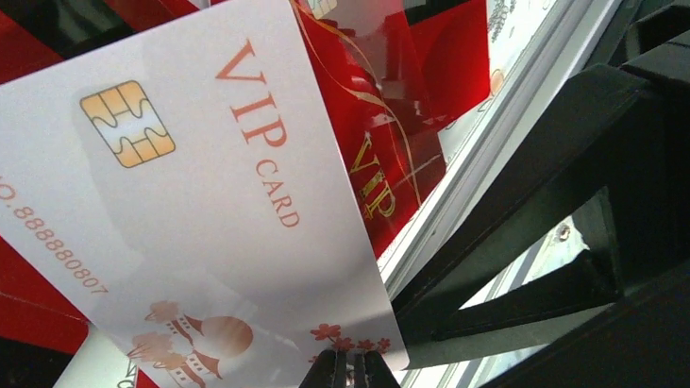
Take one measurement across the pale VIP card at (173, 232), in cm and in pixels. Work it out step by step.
Physical span ≈ 5.4 cm
Endpoints: (45, 276), (346, 174)
Span in pixels = √((346 − 45)² + (276 − 174)²) = 318 px
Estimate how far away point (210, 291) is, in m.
0.08
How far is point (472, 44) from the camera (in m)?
0.14
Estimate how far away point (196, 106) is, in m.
0.06
